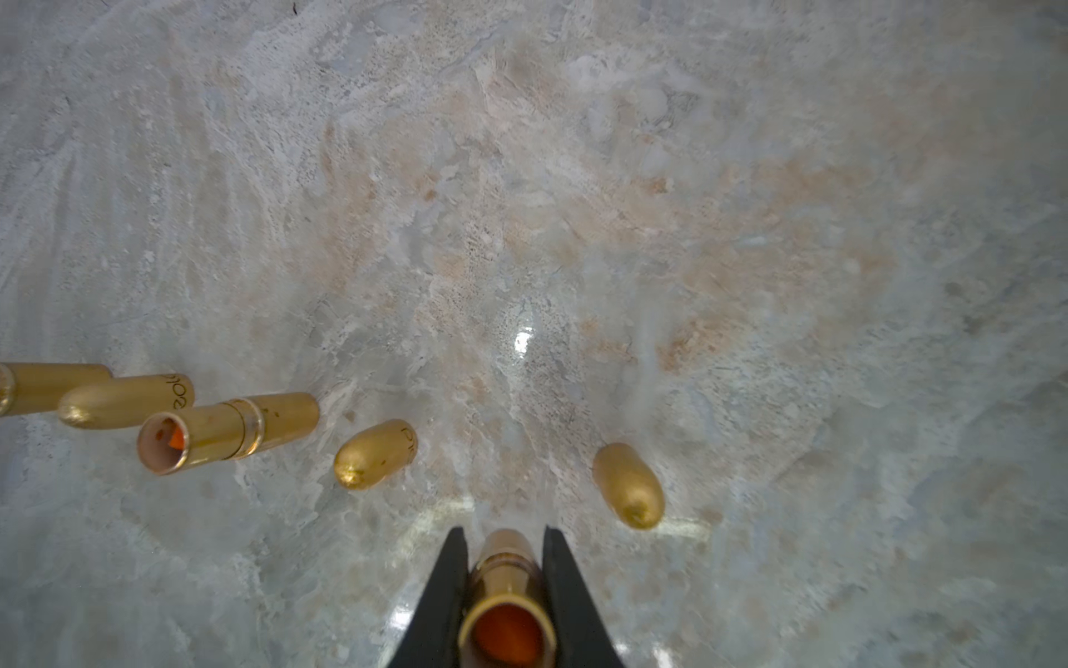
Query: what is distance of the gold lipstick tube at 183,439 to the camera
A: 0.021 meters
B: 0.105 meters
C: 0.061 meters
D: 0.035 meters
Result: B: 0.105 meters
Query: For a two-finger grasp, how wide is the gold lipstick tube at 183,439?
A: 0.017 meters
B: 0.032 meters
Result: A: 0.017 meters
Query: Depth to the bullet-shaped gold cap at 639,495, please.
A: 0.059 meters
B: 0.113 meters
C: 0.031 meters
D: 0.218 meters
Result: B: 0.113 meters
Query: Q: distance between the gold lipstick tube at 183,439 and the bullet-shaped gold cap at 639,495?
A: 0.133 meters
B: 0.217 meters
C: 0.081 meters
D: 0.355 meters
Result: A: 0.133 meters
